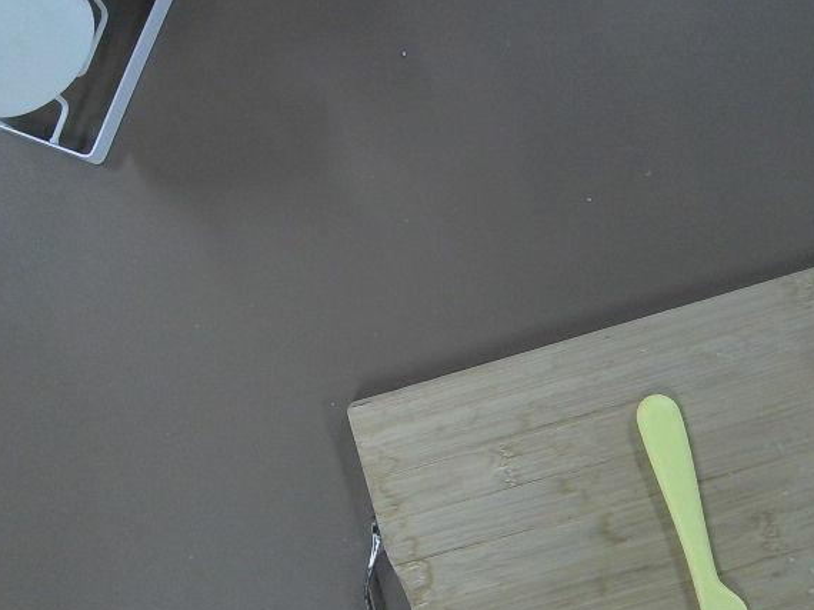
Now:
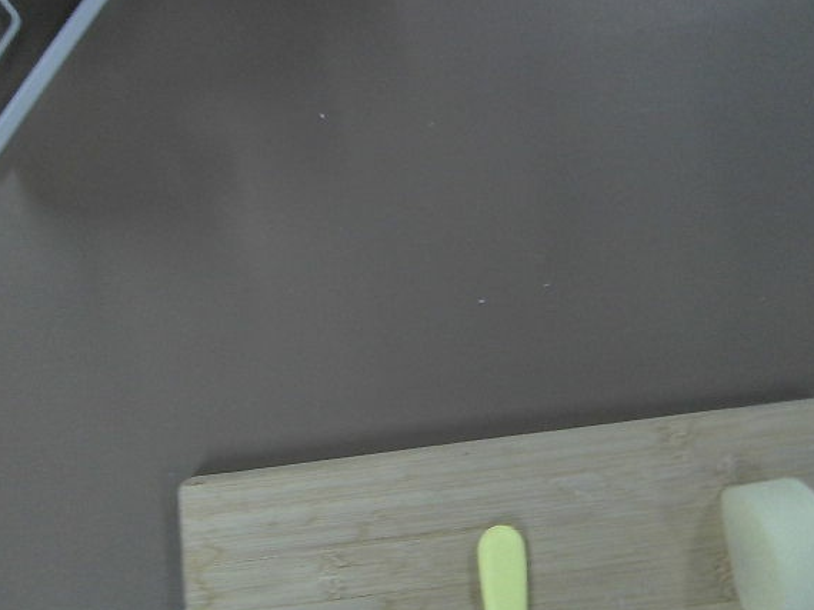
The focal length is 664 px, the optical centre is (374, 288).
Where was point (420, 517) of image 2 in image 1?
[576, 401]
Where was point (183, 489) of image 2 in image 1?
[351, 410]
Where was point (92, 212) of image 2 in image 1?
[211, 178]
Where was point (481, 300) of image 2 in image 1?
[592, 196]
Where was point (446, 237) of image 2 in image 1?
[547, 143]
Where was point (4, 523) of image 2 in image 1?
[188, 474]
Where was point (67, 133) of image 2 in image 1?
[174, 110]
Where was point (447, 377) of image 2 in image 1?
[572, 273]
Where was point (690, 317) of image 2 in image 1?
[793, 177]
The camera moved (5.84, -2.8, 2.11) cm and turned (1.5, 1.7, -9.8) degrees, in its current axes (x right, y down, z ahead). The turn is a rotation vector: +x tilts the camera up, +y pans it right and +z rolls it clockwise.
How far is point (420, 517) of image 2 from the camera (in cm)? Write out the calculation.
Match in image 1: (576, 401)
Lens distortion: small
With the camera's turn undone = (576, 401) rotated by (-1.5, -1.7, 9.8) degrees = (532, 449)
Parallax in x = 532 - 420 = 112 px
Pixels from centre = 532 - 374 = 158 px
Depth = (focal length * move right - pixels from centre * move ahead) / parallax = (664 * 5.84 - 158 * 2.11) / 112 = (3877.76 - 333.38) / 112 = 3544.38 / 112 = 31.6 cm
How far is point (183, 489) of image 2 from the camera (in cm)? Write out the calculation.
Match in image 1: (351, 410)
Lens distortion: small
With the camera's turn undone = (351, 410) rotated by (-1.5, -1.7, 9.8) degrees = (309, 421)
Parallax in x = 309 - 183 = 126 px
Pixels from centre = 309 - 374 = -65 px
Depth = (focal length * move right - pixels from centre * move ahead) / parallax = (664 * 5.84 - (-65) * 2.11) / 126 = (3877.76 - (-137.15)) / 126 = 4014.91 / 126 = 31.9 cm
